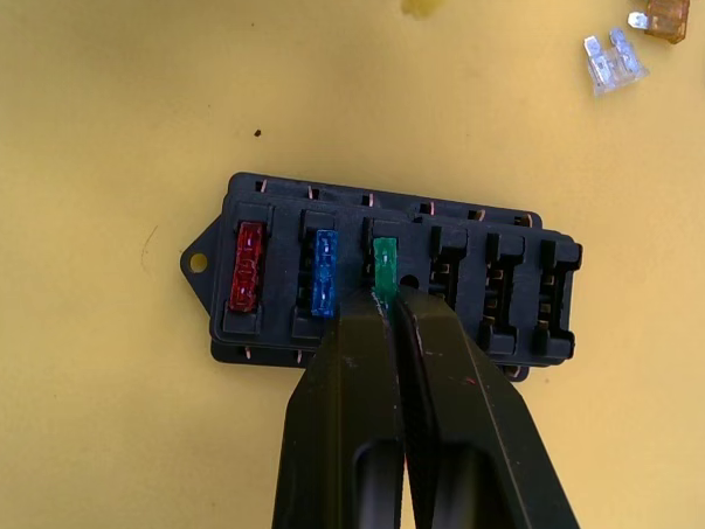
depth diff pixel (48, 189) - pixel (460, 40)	-0.9 inches
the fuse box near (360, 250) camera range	4.4 inches
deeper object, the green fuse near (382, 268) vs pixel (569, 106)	pixel (569, 106)
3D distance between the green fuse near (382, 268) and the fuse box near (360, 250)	0.4 inches
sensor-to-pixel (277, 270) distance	4.2 inches
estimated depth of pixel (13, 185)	4.6 inches
